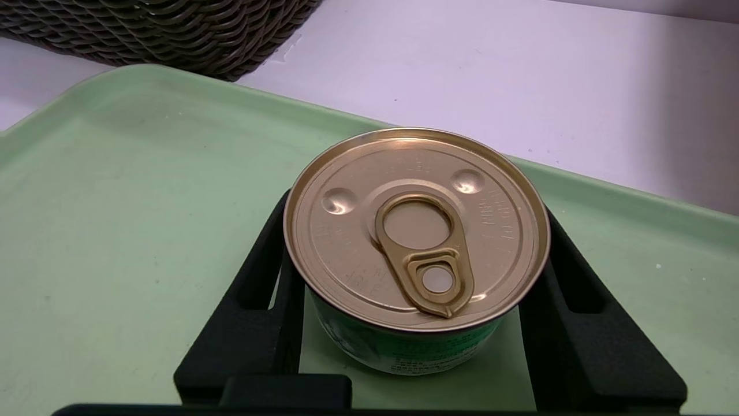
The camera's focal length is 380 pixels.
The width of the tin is 6.6 centimetres.
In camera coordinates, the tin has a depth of 9.9 centimetres.
